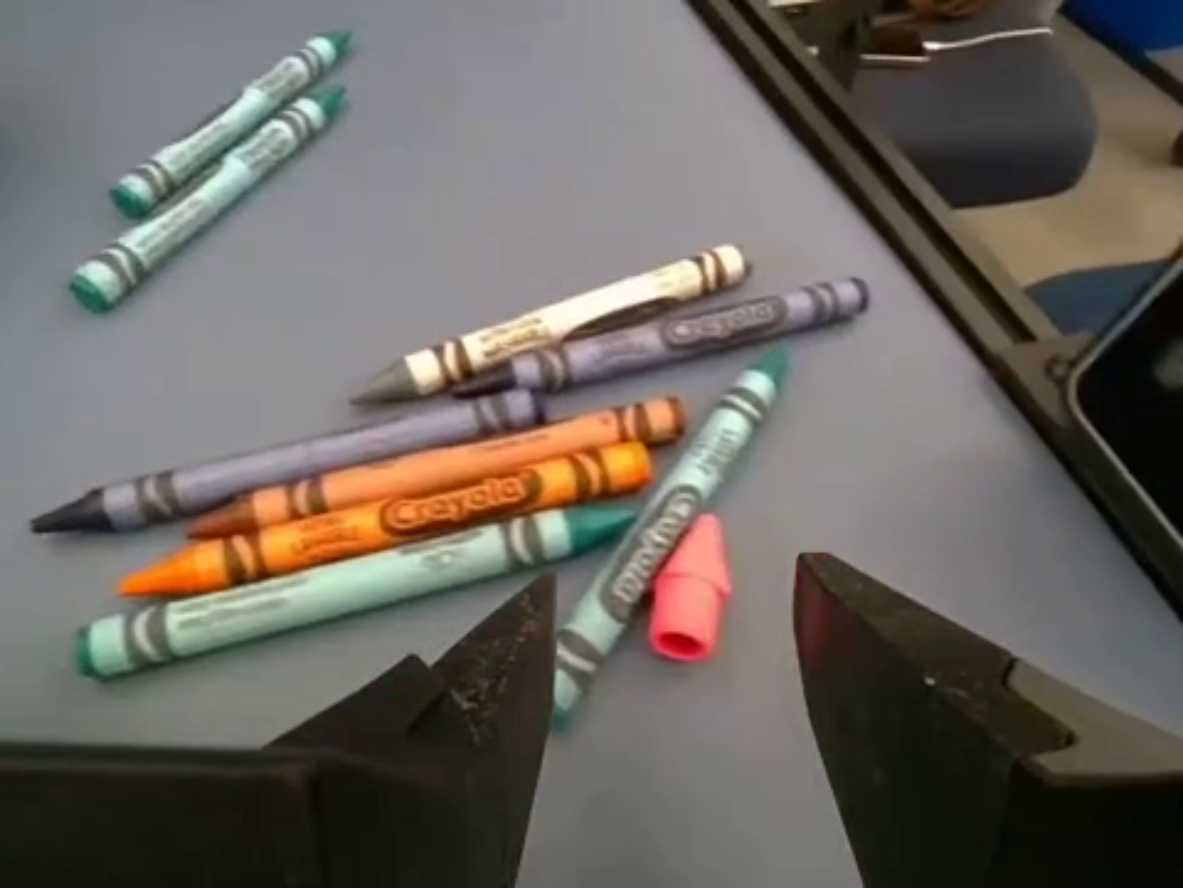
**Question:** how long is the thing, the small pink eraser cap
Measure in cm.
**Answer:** 2.5

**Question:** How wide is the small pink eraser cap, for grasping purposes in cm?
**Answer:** 1.1

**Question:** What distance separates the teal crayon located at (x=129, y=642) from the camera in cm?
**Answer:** 12.3

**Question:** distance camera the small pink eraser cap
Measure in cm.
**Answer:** 12.9

